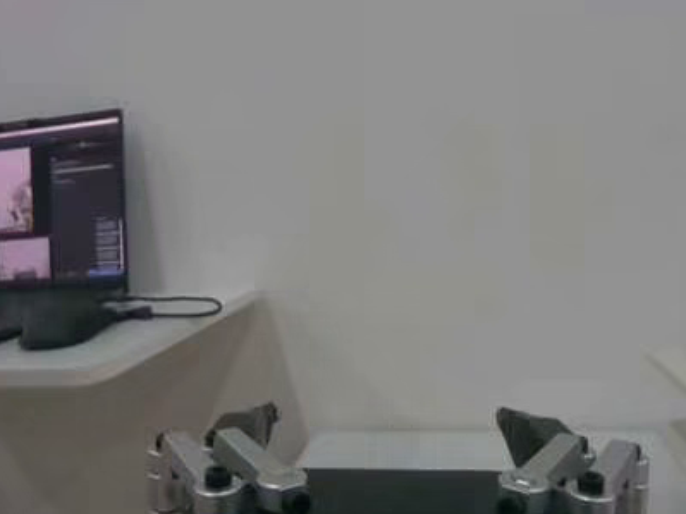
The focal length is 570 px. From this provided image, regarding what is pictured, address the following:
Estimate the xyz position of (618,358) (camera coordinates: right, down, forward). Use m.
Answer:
(0.339, 0.125, 0.676)

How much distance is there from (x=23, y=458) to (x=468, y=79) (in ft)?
2.955

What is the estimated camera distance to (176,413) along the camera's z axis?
846 millimetres

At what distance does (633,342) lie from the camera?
67.0cm

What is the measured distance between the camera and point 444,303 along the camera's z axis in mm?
725

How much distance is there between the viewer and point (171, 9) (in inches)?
30.79

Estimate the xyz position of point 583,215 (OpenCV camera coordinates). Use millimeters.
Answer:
(291, -50, 671)

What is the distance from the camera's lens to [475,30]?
683 mm

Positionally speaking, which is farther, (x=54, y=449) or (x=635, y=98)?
(x=54, y=449)

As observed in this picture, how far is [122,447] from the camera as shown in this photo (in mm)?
878

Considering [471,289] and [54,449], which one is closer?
[471,289]

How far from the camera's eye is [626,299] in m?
0.668

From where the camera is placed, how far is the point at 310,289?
2.526 ft

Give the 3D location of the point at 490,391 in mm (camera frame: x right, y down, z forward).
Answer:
(192, 174, 720)

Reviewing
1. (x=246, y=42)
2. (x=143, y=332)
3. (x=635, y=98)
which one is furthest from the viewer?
(x=246, y=42)

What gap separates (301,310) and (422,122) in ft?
0.963

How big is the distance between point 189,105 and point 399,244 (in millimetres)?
345

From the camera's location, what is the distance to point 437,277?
0.723 meters

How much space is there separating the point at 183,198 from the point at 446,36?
41.1cm

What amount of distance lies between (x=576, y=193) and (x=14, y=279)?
0.772m

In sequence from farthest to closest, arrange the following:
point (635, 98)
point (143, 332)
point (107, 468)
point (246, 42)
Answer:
1. point (107, 468)
2. point (246, 42)
3. point (635, 98)
4. point (143, 332)

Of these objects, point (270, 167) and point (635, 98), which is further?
point (270, 167)

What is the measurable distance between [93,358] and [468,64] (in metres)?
0.526
